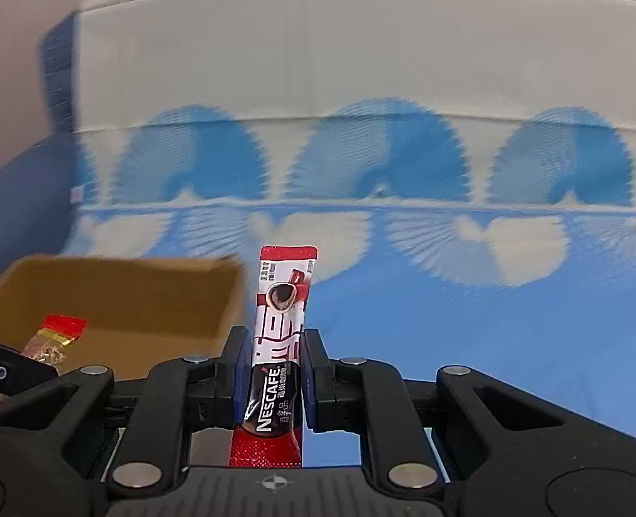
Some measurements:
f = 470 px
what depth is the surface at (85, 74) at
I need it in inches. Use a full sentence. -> The z-distance from the camera to the surface at (85, 74) is 26.9 in.
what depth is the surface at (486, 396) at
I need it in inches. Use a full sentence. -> The z-distance from the camera to the surface at (486, 396) is 3.4 in.
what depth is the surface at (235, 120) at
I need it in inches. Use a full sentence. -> The z-distance from the camera to the surface at (235, 120) is 27.2 in.
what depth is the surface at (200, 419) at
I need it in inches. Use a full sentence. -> The z-distance from the camera to the surface at (200, 419) is 3.6 in.
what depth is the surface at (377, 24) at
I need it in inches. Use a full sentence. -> The z-distance from the camera to the surface at (377, 24) is 24.4 in.
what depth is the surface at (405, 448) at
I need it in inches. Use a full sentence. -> The z-distance from the camera to the surface at (405, 448) is 2.6 in.
